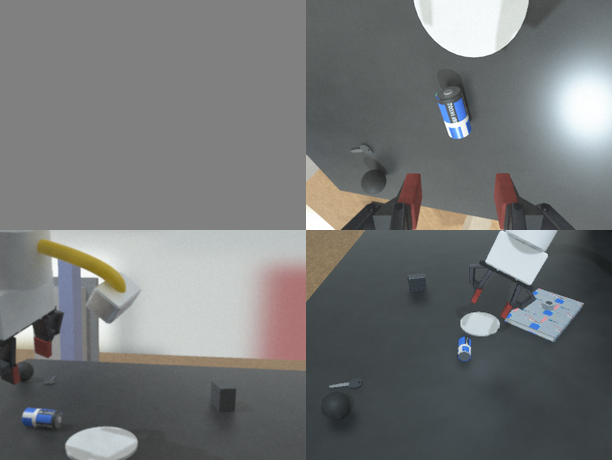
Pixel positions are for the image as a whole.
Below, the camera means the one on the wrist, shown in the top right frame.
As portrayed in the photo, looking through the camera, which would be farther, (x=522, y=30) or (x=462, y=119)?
(x=462, y=119)

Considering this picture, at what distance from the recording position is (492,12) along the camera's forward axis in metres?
0.174

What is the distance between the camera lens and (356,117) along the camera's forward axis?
335 millimetres

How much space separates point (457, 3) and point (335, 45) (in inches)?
6.25

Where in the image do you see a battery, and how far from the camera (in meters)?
[454, 111], 0.224 meters

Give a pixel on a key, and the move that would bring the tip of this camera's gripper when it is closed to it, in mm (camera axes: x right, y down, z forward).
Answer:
[363, 149], offset (-156, 8, 223)

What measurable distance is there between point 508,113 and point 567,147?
69mm

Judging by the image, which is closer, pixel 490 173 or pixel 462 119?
pixel 462 119

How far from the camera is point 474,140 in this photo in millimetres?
276

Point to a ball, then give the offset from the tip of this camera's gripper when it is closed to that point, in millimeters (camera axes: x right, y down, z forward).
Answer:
(373, 182), offset (-142, 63, 226)

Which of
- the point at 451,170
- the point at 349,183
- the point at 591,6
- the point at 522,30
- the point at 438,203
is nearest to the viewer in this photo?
the point at 591,6

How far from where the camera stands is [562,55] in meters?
0.179

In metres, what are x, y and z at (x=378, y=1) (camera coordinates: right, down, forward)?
(-0.073, -0.102, 0.207)

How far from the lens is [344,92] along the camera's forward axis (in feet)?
1.011

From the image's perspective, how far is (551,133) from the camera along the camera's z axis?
228 mm

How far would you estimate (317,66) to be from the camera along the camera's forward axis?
295 millimetres

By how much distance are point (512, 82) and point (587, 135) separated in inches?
3.38

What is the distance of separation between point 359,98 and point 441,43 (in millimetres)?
159

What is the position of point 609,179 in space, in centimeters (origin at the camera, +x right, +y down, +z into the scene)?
(15.6, 6.7, 23.9)

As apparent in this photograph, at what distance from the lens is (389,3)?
0.204m
